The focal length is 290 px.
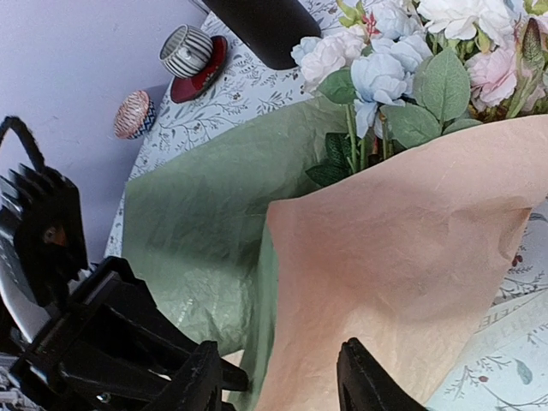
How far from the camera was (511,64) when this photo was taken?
14.3 cm

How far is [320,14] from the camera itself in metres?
0.379

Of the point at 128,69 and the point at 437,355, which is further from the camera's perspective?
the point at 128,69

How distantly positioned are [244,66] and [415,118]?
0.348m

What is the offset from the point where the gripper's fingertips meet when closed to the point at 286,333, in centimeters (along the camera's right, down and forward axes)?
(0.7, 4.5, 11.0)

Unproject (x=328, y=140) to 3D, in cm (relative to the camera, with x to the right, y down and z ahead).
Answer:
(5.0, -6.0, 27.0)

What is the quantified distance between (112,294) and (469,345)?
0.251 meters

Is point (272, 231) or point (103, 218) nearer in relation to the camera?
point (272, 231)

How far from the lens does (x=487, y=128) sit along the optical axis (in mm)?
144

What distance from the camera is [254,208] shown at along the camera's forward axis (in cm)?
28.5

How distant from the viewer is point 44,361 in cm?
8.9

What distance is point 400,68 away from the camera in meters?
0.174

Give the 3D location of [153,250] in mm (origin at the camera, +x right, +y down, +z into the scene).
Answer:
(-145, 56, 325)

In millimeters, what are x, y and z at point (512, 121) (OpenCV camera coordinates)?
(150, -52, 137)

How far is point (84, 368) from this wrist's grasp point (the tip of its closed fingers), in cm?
8.7

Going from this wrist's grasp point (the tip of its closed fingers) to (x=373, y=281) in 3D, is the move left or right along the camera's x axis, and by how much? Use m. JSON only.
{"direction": "right", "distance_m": 0.059}

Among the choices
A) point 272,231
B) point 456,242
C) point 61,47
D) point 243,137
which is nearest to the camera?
point 456,242

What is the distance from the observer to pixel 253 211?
28.6cm

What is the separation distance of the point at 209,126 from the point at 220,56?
0.144 meters

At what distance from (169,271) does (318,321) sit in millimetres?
192

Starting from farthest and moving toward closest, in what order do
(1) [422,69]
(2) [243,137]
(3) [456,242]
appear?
(2) [243,137] → (1) [422,69] → (3) [456,242]

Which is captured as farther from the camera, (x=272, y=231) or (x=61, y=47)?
(x=61, y=47)

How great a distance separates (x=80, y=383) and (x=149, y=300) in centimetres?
5.6

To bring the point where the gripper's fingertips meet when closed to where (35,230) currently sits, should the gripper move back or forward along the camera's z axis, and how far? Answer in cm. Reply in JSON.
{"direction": "back", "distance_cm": 1.9}

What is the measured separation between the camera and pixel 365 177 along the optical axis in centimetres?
18.8

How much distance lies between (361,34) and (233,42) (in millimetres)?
328

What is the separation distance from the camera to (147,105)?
54.8 cm
